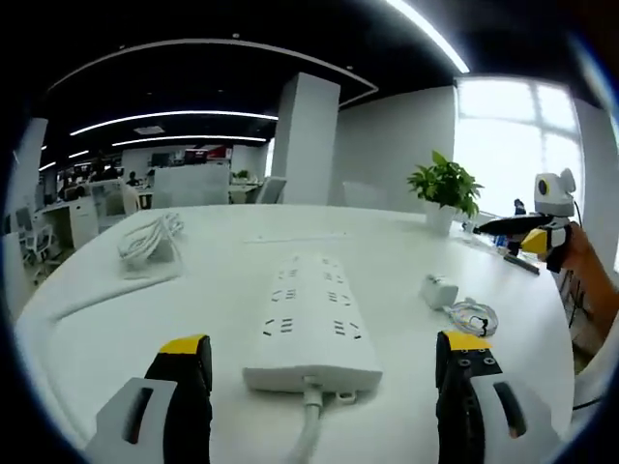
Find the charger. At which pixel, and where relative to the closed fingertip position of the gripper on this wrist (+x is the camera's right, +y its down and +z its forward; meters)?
(438, 290), offset (0.150, 0.010, 0.091)

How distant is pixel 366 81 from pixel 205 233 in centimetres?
309.7

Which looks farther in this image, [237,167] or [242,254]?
[237,167]

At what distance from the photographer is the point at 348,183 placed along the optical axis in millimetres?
1444

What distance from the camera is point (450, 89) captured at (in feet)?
5.27

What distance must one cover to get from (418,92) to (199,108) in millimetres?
4140

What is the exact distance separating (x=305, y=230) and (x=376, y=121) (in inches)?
119.14

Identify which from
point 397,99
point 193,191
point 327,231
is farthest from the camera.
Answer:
point 397,99

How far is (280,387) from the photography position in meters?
0.10

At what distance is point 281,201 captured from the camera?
269.1cm

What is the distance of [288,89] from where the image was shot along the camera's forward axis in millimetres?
2457

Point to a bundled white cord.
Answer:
[147,242]

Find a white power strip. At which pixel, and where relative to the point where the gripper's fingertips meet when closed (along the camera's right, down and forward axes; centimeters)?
(309,324), offset (-0.4, 1.0, 1.6)

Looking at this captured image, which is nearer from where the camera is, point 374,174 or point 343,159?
point 374,174

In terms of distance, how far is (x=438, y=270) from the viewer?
0.36 metres

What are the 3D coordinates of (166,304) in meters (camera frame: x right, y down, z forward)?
(-0.168, 0.069, 0.172)

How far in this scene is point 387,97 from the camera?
8.122 feet

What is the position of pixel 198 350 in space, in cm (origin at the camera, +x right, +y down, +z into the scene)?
(-5.8, 5.3, 7.7)

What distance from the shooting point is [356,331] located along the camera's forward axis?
0.15 meters

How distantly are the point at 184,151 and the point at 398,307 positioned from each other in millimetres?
5732

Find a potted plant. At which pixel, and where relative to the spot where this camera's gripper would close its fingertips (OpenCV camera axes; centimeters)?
(443, 193), offset (52.9, -25.1, 60.7)
